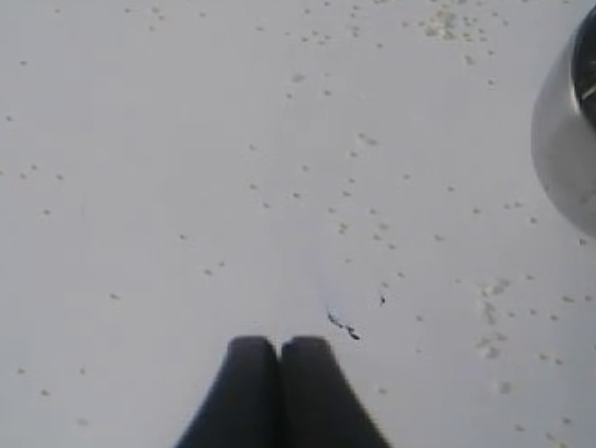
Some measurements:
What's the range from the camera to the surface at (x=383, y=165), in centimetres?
33.1 cm.
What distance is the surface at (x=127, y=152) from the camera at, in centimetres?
34.1 cm.
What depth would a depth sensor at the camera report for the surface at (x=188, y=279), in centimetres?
32.3 cm.
